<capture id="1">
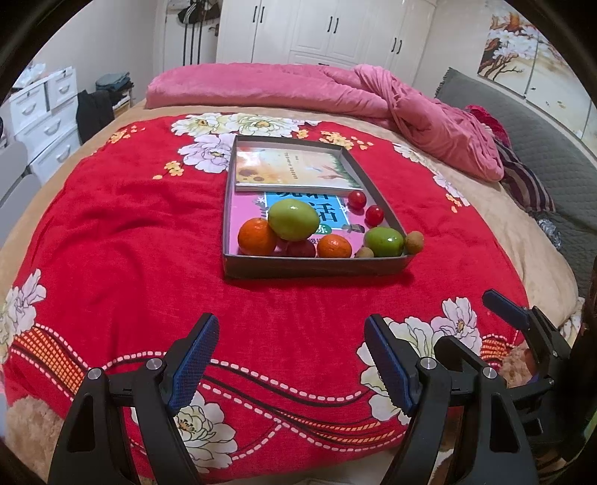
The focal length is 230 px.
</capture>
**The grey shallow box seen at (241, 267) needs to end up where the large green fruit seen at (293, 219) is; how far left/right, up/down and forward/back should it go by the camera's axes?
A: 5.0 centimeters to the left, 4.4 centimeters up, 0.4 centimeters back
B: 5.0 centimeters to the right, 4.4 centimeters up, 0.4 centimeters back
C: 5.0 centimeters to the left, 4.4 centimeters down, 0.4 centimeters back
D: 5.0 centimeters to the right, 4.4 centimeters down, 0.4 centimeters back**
B

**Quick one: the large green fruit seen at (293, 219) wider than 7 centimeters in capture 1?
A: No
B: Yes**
A

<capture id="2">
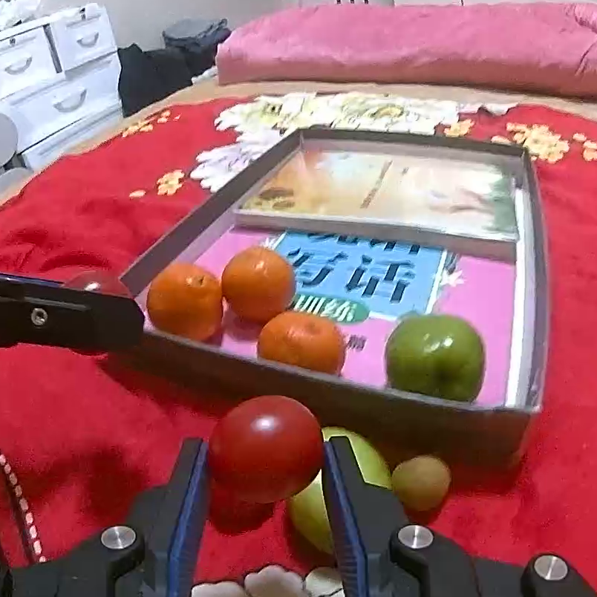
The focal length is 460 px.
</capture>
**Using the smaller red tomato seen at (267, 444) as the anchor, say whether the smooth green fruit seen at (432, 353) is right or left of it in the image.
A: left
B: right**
B

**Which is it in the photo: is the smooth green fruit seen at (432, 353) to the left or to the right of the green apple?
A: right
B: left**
A

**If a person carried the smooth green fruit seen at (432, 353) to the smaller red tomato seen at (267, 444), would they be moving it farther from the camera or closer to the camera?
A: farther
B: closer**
B

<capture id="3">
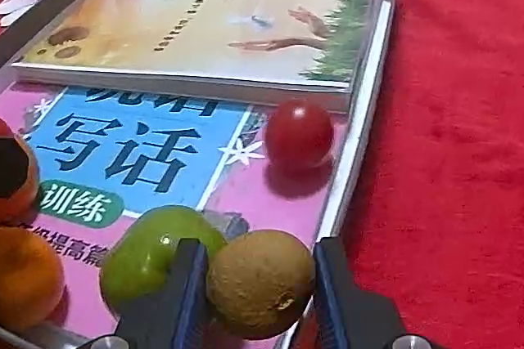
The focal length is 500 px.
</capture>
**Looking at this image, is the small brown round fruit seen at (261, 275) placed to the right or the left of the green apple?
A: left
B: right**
B

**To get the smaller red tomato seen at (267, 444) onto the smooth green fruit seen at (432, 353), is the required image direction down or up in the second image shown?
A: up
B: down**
A

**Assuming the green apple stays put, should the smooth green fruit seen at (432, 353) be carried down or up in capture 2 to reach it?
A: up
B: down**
B

